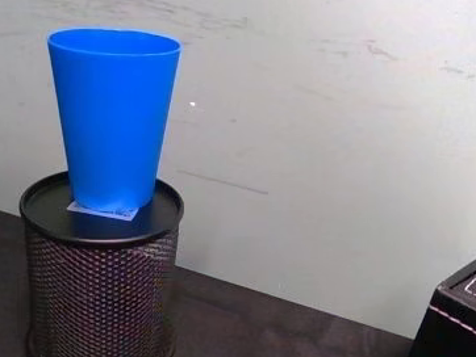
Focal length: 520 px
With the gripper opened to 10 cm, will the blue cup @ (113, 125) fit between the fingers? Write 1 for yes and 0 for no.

1

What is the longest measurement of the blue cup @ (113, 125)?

9.4 cm

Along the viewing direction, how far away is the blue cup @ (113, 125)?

23.6 cm

